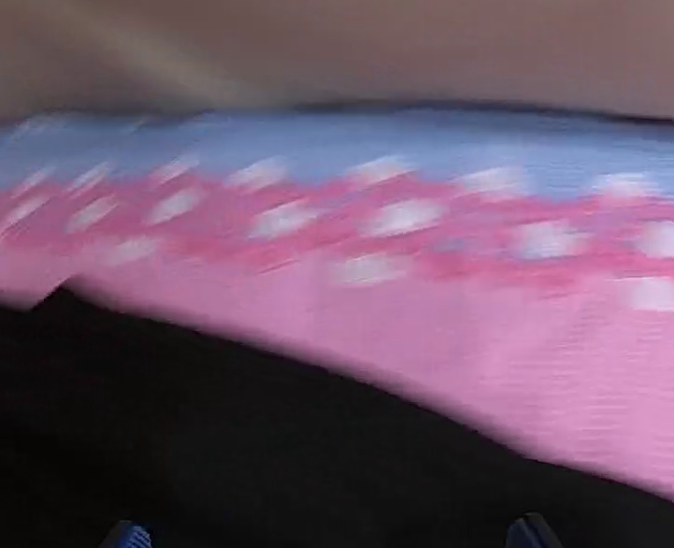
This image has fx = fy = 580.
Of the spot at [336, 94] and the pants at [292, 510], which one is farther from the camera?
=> spot at [336, 94]
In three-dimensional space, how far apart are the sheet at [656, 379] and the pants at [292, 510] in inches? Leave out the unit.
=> 8.6
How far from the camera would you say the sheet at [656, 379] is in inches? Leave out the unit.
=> 11.5
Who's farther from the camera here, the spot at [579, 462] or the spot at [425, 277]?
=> spot at [425, 277]
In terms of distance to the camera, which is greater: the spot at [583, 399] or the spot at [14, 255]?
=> spot at [14, 255]
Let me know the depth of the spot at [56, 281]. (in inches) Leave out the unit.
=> 17.0
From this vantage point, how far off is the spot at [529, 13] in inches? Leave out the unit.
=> 14.2
